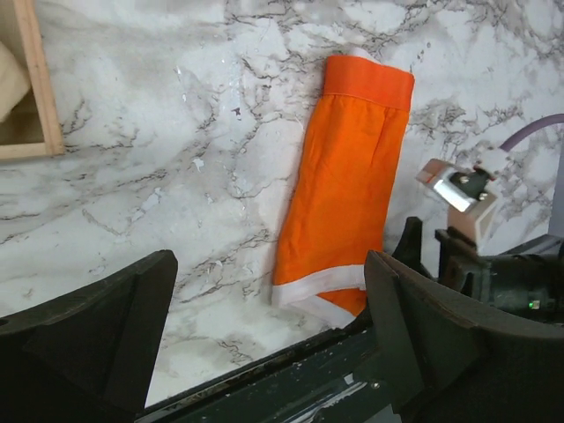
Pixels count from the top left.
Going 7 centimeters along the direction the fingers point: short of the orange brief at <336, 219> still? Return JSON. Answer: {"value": true}
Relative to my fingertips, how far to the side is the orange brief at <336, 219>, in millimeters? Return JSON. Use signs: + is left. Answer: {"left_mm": -50}
